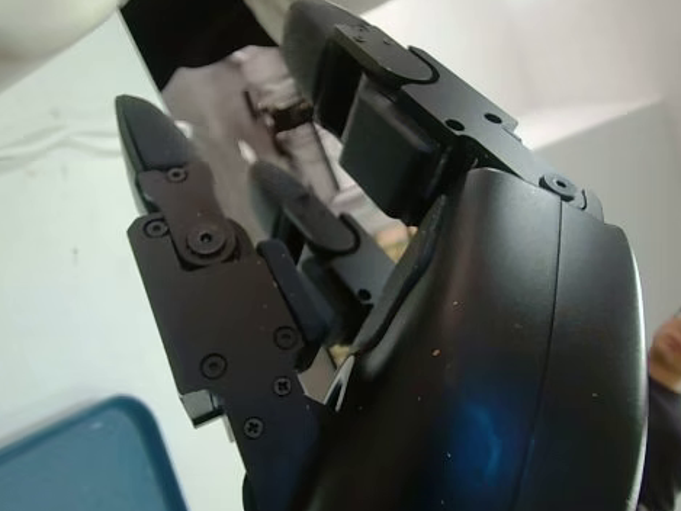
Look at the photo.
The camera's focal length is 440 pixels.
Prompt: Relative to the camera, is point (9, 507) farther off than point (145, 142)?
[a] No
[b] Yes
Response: b

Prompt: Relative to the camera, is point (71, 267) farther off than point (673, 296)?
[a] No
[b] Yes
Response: a

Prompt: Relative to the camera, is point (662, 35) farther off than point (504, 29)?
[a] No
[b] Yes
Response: a

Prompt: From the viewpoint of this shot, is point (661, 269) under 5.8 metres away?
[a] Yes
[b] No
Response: a

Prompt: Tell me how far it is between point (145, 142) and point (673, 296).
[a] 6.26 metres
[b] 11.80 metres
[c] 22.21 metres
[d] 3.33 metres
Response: d

